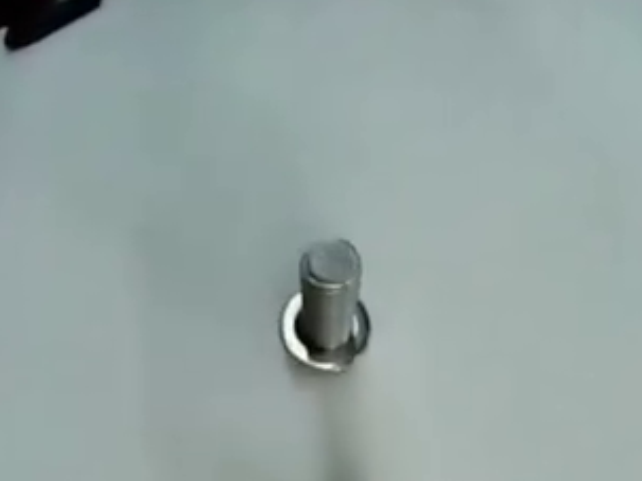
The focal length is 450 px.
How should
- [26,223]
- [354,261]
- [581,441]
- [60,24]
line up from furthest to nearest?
[60,24] > [26,223] > [581,441] > [354,261]

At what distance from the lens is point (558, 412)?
0.173m

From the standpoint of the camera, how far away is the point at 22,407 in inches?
6.67

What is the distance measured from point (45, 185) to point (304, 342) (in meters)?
0.198

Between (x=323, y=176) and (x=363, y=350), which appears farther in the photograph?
(x=323, y=176)

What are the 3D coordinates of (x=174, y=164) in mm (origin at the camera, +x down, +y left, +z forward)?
(-47, 84, 250)

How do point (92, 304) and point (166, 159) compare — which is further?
point (166, 159)

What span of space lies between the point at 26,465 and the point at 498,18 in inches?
19.36

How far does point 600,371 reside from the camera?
184mm

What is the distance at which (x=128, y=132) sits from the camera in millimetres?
268

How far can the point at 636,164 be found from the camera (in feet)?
0.894

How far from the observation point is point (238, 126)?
26.8 cm

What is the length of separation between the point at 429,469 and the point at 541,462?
0.172 feet

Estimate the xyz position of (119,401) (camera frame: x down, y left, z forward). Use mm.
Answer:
(67, 89, 174)

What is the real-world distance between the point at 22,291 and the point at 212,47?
22.3 cm

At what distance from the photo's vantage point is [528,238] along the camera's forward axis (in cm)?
22.7

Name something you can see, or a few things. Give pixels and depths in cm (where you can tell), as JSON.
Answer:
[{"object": "ring", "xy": [325, 340]}, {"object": "large upright bolt", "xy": [325, 297], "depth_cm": 14.0}]

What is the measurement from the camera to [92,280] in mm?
207
